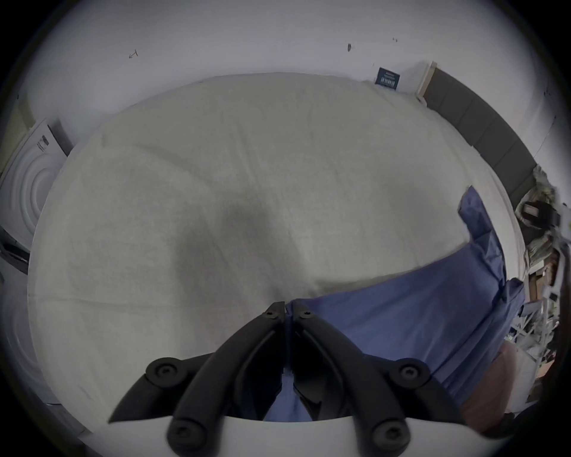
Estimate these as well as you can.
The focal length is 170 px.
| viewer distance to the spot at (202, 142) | 23 centimetres |
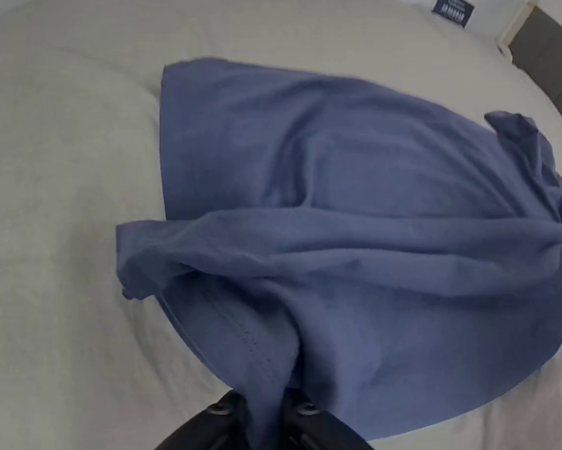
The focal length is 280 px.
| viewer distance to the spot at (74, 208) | 15 centimetres |
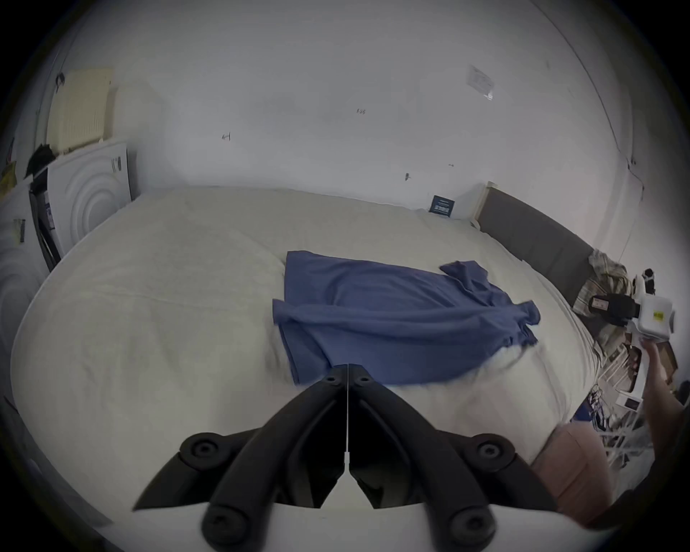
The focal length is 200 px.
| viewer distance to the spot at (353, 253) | 51 centimetres |
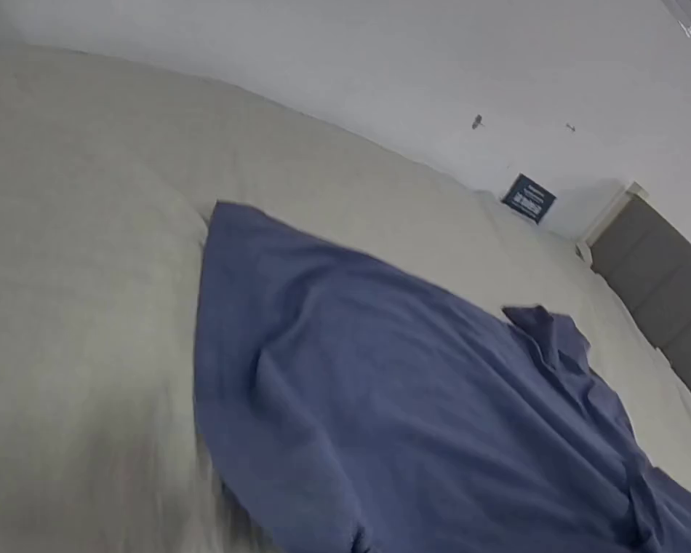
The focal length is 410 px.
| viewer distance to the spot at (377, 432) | 30 centimetres |
